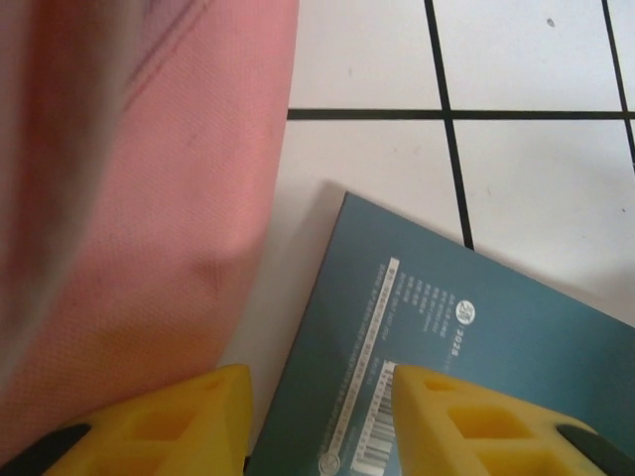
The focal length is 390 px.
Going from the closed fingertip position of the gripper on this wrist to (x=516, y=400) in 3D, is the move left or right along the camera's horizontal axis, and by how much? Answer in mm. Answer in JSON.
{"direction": "right", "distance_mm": 36}

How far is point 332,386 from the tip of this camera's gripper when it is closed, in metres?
0.015

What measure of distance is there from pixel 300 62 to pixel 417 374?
0.100 m

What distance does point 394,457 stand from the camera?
0.359ft

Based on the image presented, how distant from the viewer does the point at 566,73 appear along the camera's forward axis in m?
0.168

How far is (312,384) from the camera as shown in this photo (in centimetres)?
10.6

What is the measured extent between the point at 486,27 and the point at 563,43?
42 millimetres

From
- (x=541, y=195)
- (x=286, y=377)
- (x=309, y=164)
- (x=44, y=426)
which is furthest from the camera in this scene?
(x=541, y=195)

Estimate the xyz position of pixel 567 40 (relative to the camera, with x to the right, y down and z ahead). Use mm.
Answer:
(110, -88, 170)

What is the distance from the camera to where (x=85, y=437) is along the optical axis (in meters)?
0.061

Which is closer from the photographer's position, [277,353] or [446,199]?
[277,353]

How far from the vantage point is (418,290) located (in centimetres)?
11.7

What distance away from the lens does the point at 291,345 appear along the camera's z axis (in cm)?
11.6

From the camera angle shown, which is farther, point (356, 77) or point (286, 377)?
point (356, 77)

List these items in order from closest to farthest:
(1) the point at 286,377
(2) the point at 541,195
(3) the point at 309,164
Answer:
1. (1) the point at 286,377
2. (3) the point at 309,164
3. (2) the point at 541,195

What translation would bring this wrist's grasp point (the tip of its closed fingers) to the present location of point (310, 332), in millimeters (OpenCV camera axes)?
(-3, -9, 14)

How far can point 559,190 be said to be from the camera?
0.521 ft

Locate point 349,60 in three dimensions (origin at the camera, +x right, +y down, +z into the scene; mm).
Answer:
(12, -61, 133)

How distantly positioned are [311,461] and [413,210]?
8.3 centimetres

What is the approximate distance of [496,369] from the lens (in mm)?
122

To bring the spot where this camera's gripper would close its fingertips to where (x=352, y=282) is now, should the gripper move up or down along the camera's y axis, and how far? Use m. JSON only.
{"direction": "up", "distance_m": 0.022}

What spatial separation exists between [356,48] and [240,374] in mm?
112

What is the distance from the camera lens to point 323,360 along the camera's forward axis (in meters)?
0.107

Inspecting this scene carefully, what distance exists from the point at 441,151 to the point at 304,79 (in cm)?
5.5

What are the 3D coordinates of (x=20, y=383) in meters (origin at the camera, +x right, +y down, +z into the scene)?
(-0.053, 0.026, 0.069)

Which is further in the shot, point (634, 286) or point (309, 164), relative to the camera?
point (634, 286)

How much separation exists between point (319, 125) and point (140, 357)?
8.5 cm
